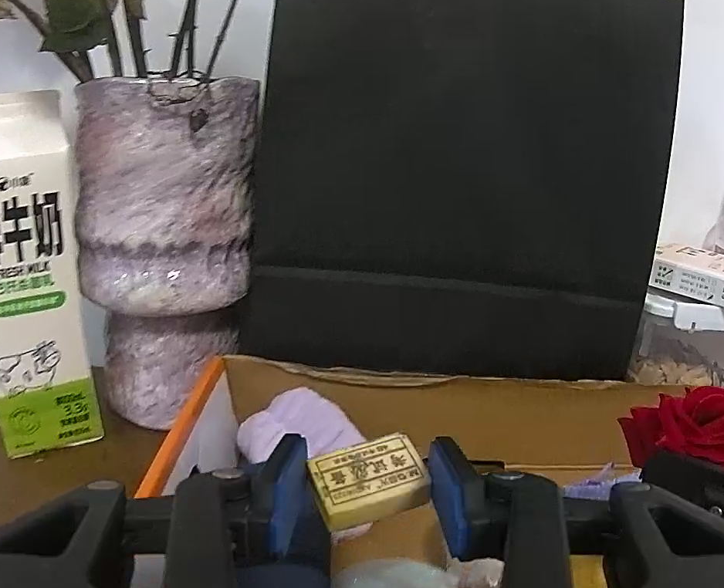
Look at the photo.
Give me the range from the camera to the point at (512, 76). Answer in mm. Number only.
313
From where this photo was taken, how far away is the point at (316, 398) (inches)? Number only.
13.1
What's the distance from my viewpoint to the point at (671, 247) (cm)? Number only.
42.3
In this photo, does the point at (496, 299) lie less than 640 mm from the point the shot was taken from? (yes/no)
Yes
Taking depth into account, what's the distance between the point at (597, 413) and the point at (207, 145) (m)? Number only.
0.302
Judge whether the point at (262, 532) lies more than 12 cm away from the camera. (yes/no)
No
